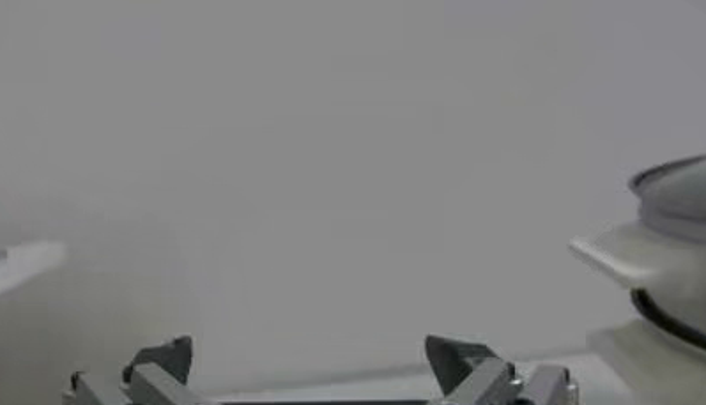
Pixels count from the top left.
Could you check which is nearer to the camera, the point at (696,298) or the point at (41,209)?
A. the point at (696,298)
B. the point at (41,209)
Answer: A
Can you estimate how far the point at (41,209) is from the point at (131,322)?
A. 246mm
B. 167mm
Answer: B
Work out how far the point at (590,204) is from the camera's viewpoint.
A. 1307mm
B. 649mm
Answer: B
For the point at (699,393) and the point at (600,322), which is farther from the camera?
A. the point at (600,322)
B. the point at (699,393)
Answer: A
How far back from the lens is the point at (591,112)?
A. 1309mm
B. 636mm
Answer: B
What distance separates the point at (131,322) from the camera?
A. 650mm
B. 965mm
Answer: A
